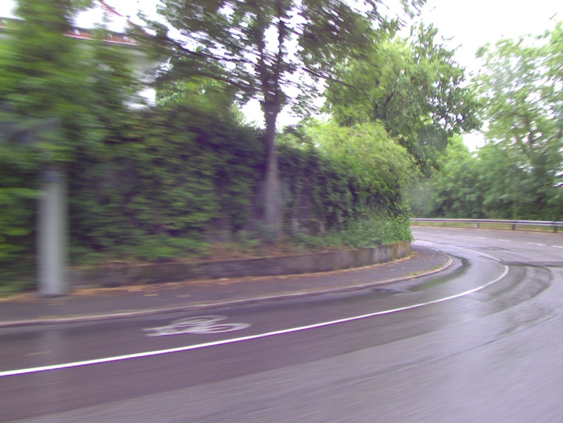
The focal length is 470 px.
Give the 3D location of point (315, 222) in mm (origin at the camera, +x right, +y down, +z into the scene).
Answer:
(982, 307, 13418)

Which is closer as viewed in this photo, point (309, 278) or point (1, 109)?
point (1, 109)

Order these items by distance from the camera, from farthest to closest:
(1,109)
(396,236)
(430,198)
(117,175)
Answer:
(430,198), (396,236), (117,175), (1,109)

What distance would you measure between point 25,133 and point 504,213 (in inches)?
1628

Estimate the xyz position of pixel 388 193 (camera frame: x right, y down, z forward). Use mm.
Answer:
(4615, -756, 20221)

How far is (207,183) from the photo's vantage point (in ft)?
34.6

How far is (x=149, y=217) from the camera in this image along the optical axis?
967 centimetres

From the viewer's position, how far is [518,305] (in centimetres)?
813

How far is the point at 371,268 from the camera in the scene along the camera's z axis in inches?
497

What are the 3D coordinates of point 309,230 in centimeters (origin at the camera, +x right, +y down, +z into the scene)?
(80, 51, 1336)

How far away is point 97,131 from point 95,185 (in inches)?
38.5

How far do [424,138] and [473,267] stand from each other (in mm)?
10062

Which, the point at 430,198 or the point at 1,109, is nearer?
the point at 1,109

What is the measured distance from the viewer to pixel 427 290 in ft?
31.8

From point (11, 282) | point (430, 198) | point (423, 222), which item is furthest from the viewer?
point (430, 198)

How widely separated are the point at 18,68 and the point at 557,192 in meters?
37.3

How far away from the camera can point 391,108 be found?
22001 mm

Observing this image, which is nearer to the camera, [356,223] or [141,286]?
[141,286]

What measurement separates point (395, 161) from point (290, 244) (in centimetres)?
734

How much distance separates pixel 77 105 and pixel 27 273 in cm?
284

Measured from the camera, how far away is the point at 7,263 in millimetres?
7680

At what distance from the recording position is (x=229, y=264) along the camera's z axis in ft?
33.3

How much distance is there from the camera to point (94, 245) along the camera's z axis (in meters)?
8.97
